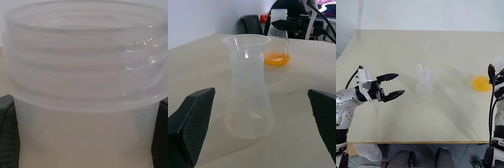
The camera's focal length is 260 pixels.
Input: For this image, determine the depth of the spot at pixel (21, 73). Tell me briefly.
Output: 0.076 m.
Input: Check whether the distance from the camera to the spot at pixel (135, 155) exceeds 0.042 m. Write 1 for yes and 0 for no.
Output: 1
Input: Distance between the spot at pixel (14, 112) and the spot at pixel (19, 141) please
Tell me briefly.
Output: Somewhere around 0.010 m.
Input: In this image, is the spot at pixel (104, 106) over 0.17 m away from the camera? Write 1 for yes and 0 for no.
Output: 0
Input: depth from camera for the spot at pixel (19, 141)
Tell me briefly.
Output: Estimated at 0.079 m.
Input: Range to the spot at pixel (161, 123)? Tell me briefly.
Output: The spot at pixel (161, 123) sits about 0.078 m away.
